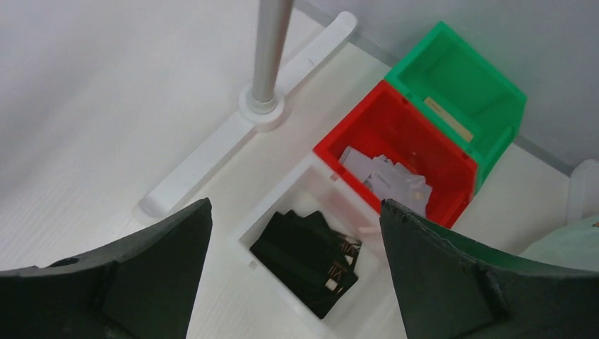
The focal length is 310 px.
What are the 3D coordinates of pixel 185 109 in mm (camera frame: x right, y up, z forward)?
(-136, 74, 369)

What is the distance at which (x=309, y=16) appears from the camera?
439 millimetres

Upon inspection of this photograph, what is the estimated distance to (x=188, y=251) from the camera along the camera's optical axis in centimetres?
11.7

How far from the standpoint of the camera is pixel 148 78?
0.370 meters

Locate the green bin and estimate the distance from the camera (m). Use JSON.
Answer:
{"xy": [494, 87], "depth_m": 0.389}

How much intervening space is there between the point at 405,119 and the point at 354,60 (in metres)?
0.137

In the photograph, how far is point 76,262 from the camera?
7.5 cm

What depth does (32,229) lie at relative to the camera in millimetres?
309

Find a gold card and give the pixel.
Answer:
(448,120)

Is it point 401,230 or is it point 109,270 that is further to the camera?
point 401,230

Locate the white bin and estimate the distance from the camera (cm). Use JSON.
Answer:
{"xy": [272, 207], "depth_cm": 34.9}

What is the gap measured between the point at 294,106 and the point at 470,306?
34.8cm

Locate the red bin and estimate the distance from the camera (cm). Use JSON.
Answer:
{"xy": [452, 159], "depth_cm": 34.1}

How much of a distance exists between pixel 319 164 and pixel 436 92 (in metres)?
0.244

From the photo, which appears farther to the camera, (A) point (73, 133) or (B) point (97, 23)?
(B) point (97, 23)

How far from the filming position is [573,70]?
0.346 m

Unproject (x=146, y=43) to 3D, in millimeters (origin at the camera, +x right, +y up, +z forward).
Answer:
(-190, 160, 381)

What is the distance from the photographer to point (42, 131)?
33.4 cm

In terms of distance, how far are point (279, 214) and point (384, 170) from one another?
14.4cm

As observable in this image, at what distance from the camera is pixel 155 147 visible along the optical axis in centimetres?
35.1

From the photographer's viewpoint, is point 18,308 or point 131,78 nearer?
point 18,308
